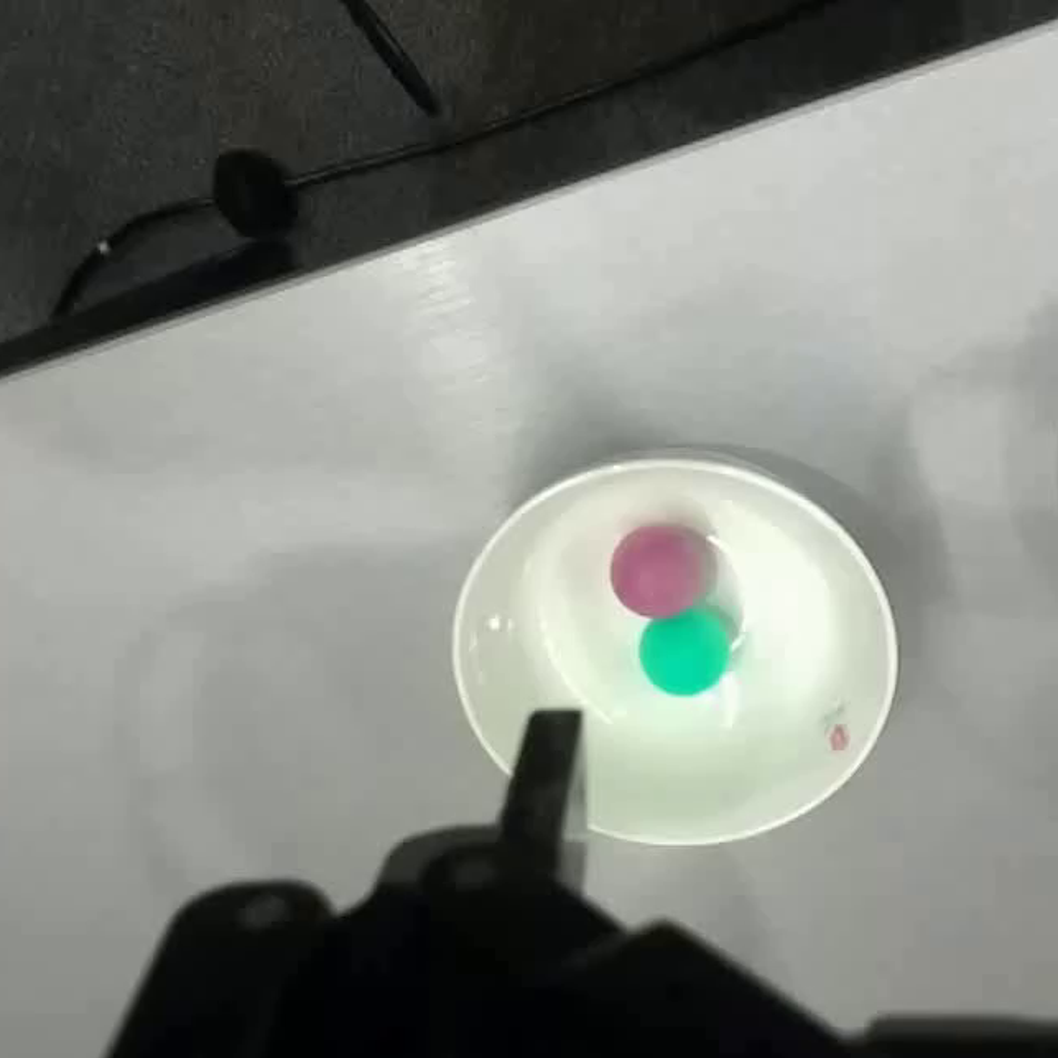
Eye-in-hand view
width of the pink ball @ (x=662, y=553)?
42 mm
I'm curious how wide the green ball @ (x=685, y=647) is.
40 mm
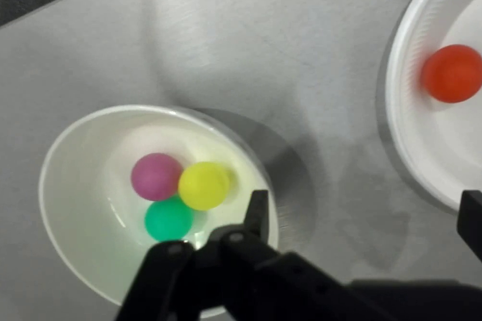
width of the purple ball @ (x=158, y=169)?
37 mm
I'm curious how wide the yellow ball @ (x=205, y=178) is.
39 mm
